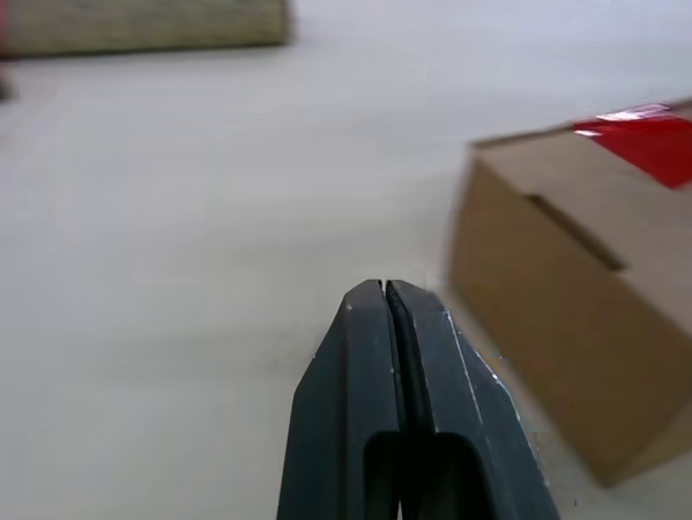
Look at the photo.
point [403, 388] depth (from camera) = 0.06 m
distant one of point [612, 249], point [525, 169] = Point [525, 169]
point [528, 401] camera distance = 0.13 m
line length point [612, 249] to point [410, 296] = 0.06 m
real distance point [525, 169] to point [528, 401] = 0.07 m
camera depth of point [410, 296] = 0.08 m
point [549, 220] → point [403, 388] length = 0.08 m
